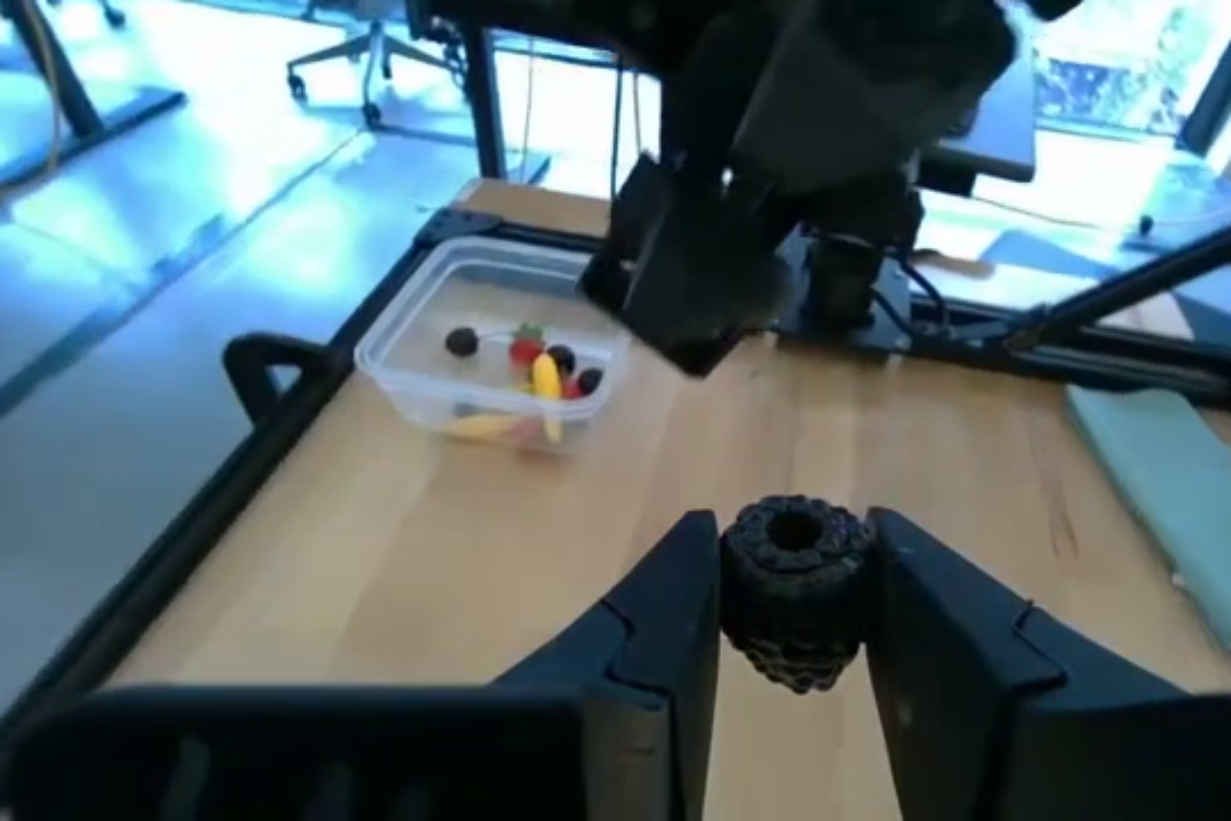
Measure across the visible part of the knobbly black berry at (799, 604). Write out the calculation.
Physical span: about 2.8 cm
Edges: (799, 496), (799, 692)
Span in the image = 692 - 496 = 196 px
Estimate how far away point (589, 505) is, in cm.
49.5
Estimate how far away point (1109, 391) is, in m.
0.628
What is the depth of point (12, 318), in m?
1.789
